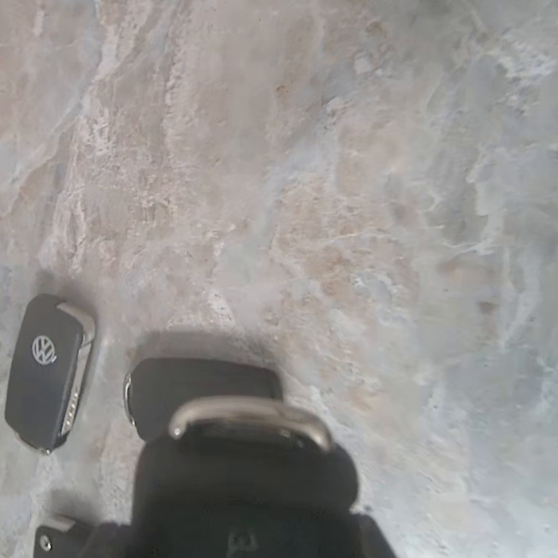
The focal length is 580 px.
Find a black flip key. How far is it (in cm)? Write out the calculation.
Pixel: (58, 327)
Endpoints: (29, 445), (64, 302)
Size in pixels = √((64 − 29)² + (445 − 302)²) = 147 px
True size ≈ 6.9 cm
Depth = focal length × true size ÷ size in pixels = 580 × 6.9 ÷ 147 = 27.2 cm
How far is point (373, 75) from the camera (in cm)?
20.9
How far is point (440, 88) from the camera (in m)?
0.200
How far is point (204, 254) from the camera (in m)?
0.243
